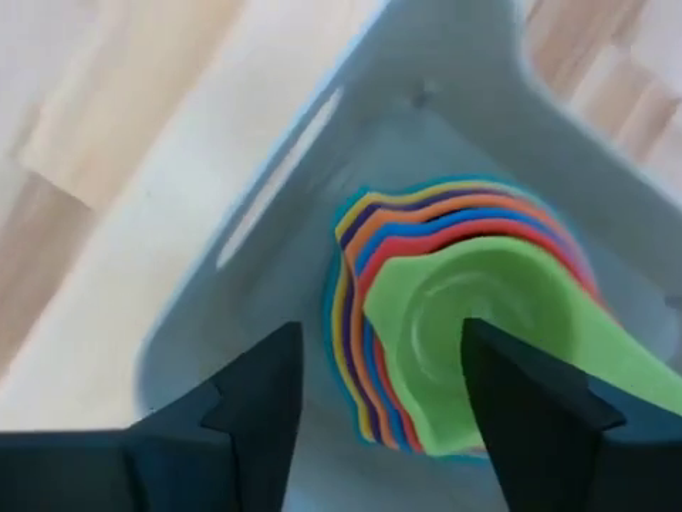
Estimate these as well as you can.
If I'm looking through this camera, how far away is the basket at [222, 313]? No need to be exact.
18 centimeters
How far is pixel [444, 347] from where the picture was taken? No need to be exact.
13 centimeters
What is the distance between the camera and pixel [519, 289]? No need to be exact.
13 centimeters
